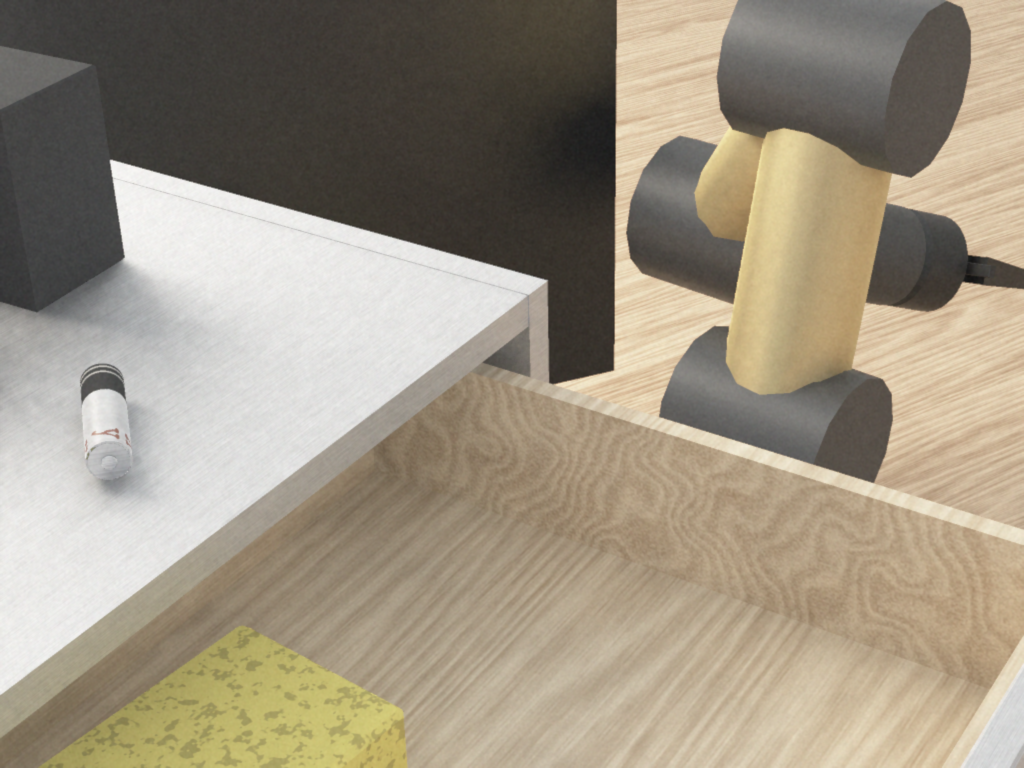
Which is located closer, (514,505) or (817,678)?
(817,678)

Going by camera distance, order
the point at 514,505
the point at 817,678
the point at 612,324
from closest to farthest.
the point at 817,678 → the point at 514,505 → the point at 612,324

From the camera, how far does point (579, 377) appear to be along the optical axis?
134.6cm

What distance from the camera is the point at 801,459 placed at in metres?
1.029

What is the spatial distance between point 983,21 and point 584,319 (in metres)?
1.178

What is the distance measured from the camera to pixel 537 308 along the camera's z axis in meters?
0.655

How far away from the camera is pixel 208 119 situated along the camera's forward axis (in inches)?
44.67

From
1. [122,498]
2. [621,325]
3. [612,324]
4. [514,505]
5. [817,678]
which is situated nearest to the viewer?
[122,498]

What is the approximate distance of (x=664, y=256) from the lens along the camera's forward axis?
118.1 centimetres

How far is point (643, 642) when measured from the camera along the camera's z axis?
0.615 m

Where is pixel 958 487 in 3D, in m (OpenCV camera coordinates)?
(0.347, 0.080, 1.371)

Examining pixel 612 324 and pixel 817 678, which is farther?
pixel 612 324

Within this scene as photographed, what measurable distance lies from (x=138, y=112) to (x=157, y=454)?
60.0cm

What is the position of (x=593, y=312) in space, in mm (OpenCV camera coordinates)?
(61, -54, 1322)

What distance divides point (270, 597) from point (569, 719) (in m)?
0.127

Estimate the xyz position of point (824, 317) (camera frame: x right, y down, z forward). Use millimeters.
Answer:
(183, -39, 1031)

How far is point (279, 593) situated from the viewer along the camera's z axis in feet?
2.114

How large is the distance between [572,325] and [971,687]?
751 millimetres

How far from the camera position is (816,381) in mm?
1045

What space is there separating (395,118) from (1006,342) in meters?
0.656

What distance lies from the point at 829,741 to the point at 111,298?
0.993 feet

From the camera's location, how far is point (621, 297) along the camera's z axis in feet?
5.420

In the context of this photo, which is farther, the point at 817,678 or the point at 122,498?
the point at 817,678
